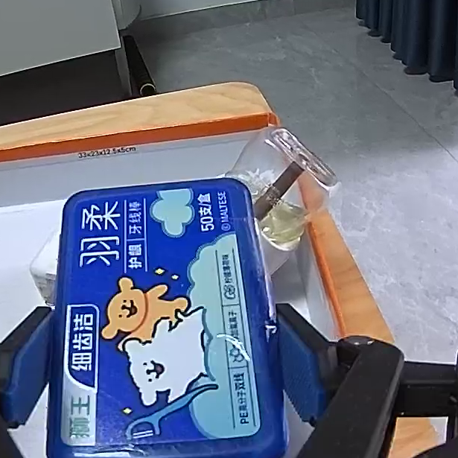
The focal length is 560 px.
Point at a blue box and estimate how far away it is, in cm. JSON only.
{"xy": [162, 373], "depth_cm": 11.8}
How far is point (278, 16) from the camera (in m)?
1.677
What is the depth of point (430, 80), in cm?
124.7
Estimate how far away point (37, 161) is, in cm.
38.6
